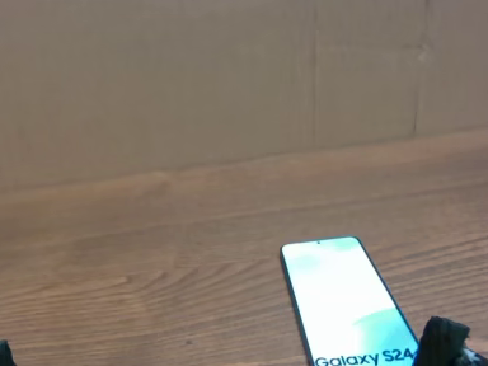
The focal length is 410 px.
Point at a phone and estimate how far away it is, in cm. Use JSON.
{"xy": [360, 341], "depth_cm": 28.8}
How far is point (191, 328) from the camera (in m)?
0.33
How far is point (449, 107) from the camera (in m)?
0.58
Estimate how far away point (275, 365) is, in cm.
29.0
